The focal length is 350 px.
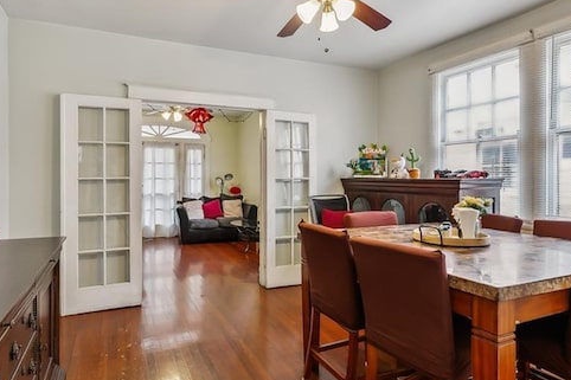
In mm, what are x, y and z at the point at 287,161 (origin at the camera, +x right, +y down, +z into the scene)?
(6, -361, 4287)

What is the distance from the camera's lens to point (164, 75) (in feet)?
11.7

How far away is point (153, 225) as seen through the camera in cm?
707

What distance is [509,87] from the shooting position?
3.50 metres

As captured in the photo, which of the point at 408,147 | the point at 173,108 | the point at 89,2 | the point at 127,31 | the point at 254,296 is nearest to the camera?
the point at 89,2

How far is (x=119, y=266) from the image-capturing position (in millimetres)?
3469

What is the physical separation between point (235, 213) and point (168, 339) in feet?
14.9

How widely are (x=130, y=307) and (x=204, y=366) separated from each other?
1.42 metres

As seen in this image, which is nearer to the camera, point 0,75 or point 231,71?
point 0,75

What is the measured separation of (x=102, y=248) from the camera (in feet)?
11.0

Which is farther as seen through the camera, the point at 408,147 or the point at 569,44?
the point at 408,147

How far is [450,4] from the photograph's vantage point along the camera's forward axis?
297cm

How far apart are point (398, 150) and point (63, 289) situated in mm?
4122

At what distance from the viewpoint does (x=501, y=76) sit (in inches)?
140

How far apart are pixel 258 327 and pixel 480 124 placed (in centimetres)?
304

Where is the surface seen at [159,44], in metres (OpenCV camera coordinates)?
(-1.35, -1.56, 3.50)

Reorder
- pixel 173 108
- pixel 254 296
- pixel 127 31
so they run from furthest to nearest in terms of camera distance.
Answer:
pixel 173 108, pixel 254 296, pixel 127 31

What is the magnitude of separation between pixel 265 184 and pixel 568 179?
279 centimetres

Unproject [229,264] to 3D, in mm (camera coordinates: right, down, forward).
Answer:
(-849, 1088, 5134)

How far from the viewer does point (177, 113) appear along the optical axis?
5672 millimetres

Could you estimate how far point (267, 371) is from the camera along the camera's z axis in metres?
2.40

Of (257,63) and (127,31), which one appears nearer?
(127,31)

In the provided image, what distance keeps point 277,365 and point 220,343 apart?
0.51 meters
